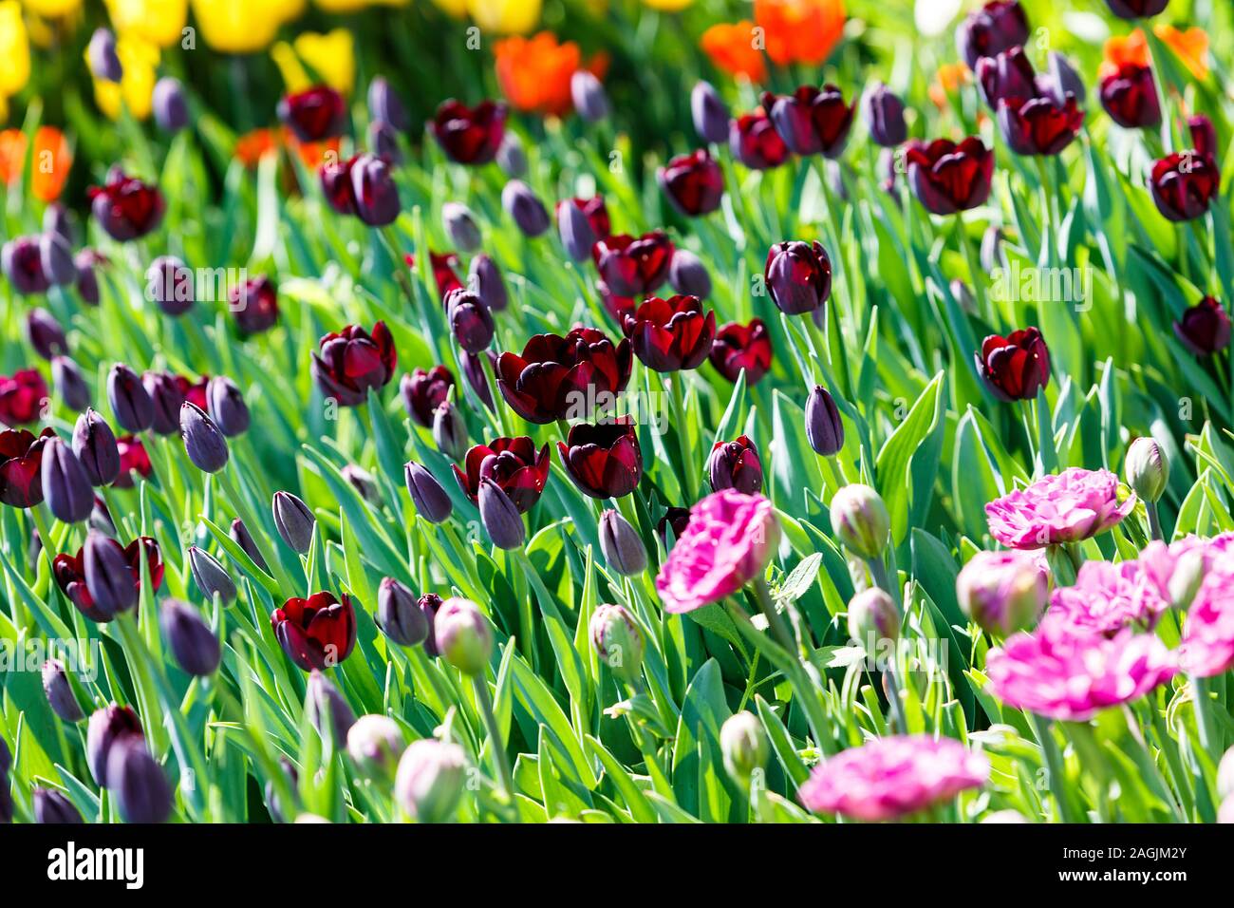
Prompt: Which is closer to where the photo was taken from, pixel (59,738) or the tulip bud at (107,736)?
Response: the tulip bud at (107,736)

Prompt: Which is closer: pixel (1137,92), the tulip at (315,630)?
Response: the tulip at (315,630)

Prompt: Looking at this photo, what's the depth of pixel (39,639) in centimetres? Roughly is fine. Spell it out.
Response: one hundred forty-one centimetres

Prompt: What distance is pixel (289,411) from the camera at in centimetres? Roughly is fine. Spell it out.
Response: one hundred eighty-one centimetres

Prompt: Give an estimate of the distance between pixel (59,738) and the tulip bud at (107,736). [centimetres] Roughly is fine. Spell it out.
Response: thirty centimetres

